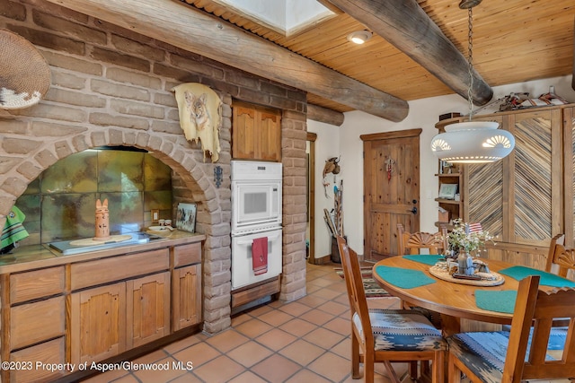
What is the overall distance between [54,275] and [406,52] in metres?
2.90

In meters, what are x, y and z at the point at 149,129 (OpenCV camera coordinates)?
(-1.05, -0.47, 2.27)

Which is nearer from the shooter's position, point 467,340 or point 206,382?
point 467,340

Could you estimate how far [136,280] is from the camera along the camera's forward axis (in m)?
2.30

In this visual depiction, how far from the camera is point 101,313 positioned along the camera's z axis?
6.97 feet

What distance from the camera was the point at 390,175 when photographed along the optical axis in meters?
4.79

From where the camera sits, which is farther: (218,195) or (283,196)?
(283,196)

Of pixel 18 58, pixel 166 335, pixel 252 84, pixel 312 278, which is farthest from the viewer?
pixel 312 278

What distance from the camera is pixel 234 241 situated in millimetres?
2893

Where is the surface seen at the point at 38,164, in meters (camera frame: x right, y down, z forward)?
(-1.51, -0.16, 1.81)

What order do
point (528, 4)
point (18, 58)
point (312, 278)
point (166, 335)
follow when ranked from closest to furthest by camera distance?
1. point (18, 58)
2. point (528, 4)
3. point (166, 335)
4. point (312, 278)

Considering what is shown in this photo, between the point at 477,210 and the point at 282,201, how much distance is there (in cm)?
230

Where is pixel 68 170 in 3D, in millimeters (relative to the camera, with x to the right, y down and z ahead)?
(-1802, -170, 2467)

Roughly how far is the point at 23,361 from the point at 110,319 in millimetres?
489

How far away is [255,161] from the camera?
10.2 feet

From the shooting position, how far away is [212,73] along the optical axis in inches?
104

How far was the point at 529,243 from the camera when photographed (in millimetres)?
3234

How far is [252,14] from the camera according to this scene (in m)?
2.11

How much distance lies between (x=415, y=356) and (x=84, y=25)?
288cm

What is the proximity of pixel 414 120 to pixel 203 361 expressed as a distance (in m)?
4.14

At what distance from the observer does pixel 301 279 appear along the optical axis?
3584 mm

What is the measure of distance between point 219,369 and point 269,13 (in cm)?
267

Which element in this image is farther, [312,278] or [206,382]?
[312,278]
